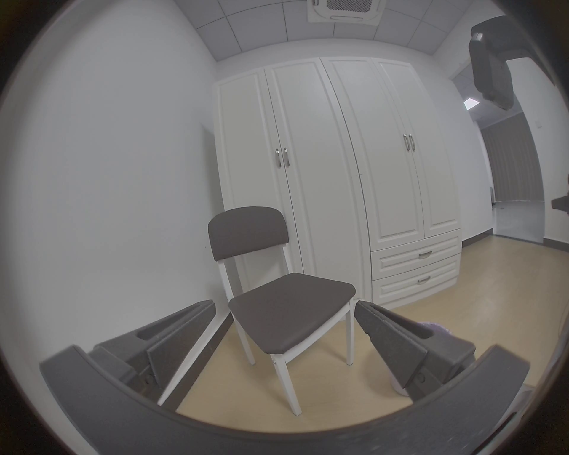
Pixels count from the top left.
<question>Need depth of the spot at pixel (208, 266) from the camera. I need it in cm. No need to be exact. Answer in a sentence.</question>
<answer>It's 95 centimeters away.</answer>
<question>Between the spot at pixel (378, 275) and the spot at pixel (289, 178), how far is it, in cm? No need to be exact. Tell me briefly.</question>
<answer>Best guess: 77 centimeters.</answer>
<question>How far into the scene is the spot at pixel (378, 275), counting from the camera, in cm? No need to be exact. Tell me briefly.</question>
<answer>Looks like 81 centimeters.</answer>
